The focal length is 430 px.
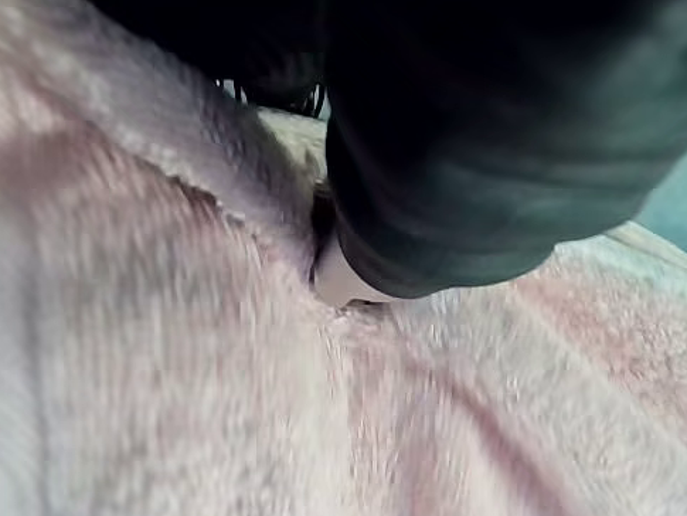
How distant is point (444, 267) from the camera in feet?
0.25

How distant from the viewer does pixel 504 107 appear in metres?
0.05

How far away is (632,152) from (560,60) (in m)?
0.02

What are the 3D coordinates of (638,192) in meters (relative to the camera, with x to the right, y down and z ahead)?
(0.041, -0.009, 0.060)

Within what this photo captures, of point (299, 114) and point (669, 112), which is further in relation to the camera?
point (299, 114)

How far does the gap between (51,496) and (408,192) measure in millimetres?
125

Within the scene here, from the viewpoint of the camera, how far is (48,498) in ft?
0.37

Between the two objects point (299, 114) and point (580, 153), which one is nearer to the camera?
point (580, 153)

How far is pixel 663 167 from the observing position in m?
0.06

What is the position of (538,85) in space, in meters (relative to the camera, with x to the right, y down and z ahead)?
(0.022, -0.019, 0.047)

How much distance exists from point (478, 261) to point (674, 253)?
0.284 ft

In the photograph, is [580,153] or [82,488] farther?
[82,488]

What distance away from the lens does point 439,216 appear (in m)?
0.07

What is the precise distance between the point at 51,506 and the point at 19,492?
0.037 feet

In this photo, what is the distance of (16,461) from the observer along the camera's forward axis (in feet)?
0.38

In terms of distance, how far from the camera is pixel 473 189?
0.200ft

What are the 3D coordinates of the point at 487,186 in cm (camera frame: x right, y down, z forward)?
(2.0, -1.0, 6.0)

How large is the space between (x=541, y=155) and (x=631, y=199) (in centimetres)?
1.8

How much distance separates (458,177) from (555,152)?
0.01 metres

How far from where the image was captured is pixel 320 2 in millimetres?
91

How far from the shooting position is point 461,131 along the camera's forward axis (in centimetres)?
5.5
